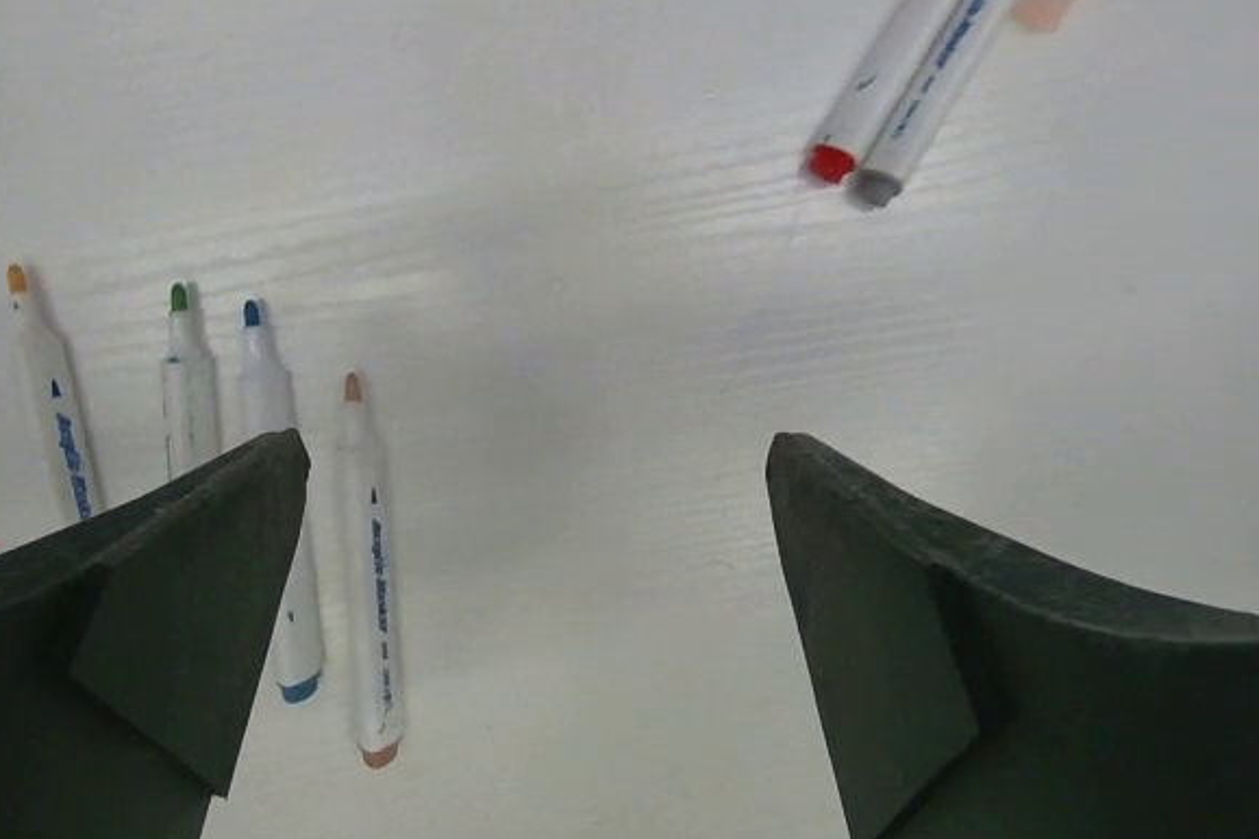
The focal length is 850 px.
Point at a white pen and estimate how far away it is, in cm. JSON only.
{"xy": [368, 544], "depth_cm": 24.1}
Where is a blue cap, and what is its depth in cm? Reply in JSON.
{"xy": [294, 692], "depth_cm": 24.2}
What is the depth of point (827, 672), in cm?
11.6
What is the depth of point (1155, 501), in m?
0.261
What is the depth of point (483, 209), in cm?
23.4
